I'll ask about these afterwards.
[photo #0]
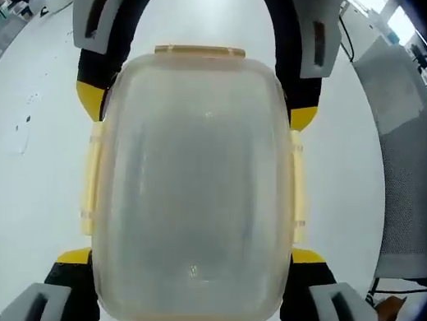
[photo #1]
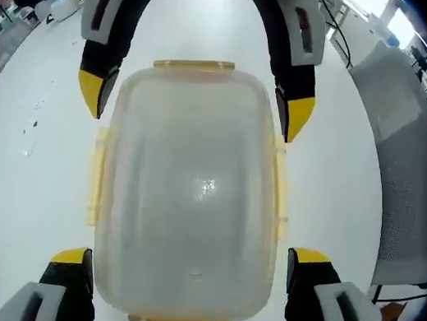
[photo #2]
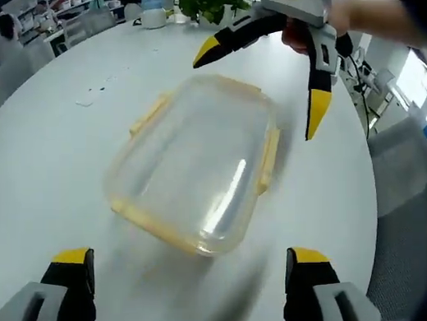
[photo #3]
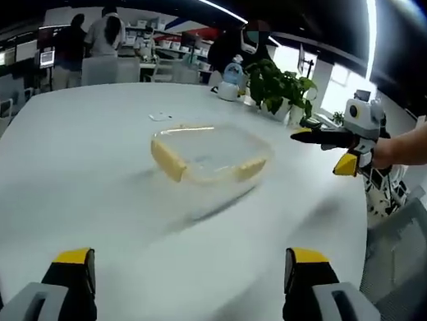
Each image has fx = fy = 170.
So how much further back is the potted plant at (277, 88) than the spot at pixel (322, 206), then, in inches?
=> 16.0
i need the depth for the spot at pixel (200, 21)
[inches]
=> 160.8
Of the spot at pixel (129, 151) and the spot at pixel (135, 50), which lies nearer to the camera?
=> spot at pixel (129, 151)
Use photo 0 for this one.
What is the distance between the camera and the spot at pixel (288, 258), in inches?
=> 3.2
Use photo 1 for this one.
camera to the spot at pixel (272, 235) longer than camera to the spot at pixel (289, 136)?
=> Yes.
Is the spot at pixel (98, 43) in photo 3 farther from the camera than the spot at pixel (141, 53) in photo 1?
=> Yes.
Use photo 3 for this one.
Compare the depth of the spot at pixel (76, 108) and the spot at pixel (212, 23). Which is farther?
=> spot at pixel (212, 23)
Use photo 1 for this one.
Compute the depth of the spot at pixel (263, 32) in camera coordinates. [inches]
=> 10.0
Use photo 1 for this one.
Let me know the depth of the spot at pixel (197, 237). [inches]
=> 5.9
